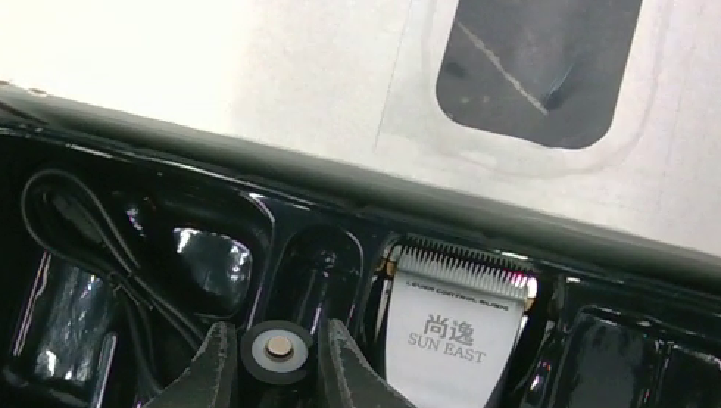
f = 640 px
Query: Taking 80mm as the threshold, is the surface at [558, 399] beyond it from the camera? Return a boolean.
Result: true
Query: How far from the surface at [462, 340] is the silver clipper seen at [455, 348]?
Result: 3mm
Query: is the silver clipper seen at [455, 348] closer than 80mm to the camera
Return a boolean.
Result: false
Query: distance from camera to the surface at [462, 340]?
Result: 181mm
Query: the camera and the surface at [114, 379] more than 97mm apart? Return a boolean.
Result: true
Query: Range to the surface at [493, 155]?
Result: 170mm
